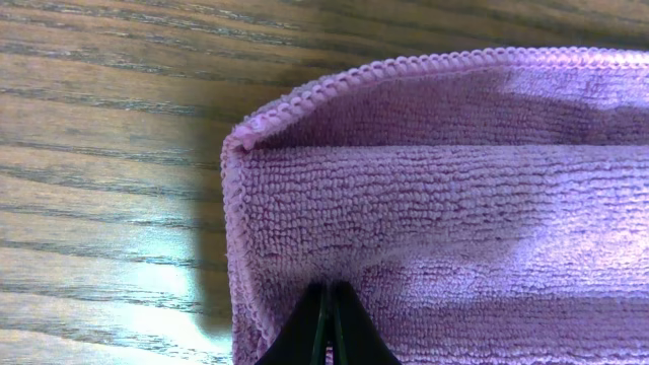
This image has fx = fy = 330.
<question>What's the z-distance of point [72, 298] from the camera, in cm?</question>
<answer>9.1</answer>
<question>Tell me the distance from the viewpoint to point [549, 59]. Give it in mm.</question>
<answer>84</answer>
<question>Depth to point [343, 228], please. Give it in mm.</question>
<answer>80</answer>
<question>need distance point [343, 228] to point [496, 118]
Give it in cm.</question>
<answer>5.2</answer>
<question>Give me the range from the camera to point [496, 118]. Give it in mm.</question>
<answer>89</answer>
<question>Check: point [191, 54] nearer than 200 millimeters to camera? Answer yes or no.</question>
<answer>Yes</answer>
